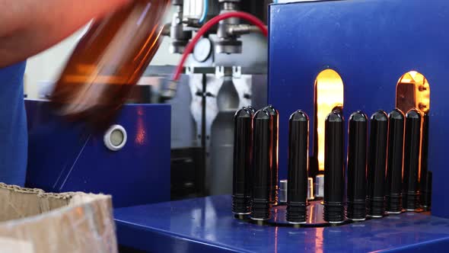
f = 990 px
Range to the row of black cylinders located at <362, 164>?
~51.4 in
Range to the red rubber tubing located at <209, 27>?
~68.6 in
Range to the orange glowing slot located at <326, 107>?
~58.3 in
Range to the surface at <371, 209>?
~52.0 in
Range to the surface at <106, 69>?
~44.7 in
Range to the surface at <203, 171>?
~66.2 in
